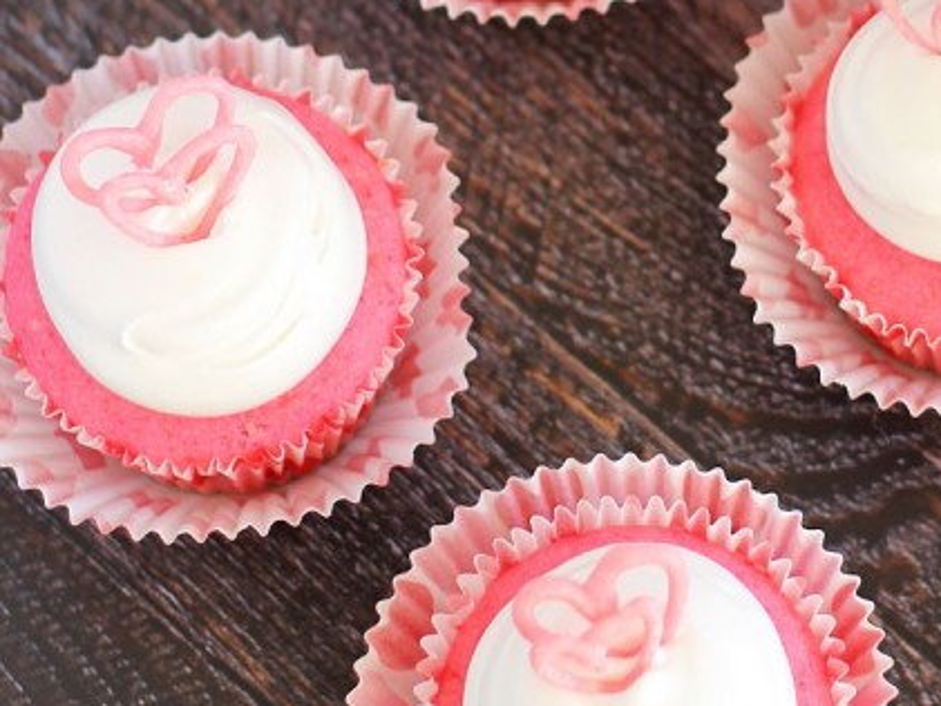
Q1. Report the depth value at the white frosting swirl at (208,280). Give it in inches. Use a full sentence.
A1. Relative to the camera, the white frosting swirl at (208,280) sits at a depth of 28.5 in.

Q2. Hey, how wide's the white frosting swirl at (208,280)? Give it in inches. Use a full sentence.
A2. From the image, the width of the white frosting swirl at (208,280) is estimated at 2.0 in.

